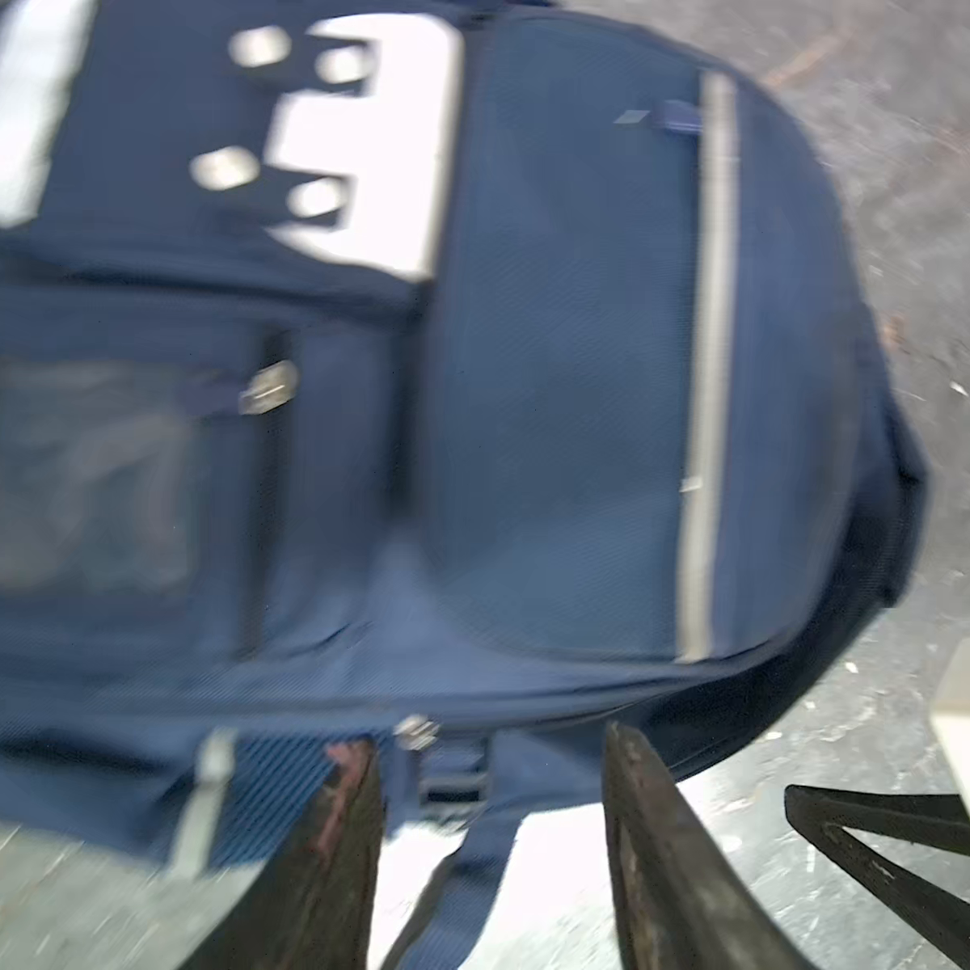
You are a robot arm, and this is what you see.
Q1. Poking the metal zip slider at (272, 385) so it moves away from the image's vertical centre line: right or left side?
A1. right

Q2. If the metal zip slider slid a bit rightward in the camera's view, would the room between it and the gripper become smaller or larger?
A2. smaller

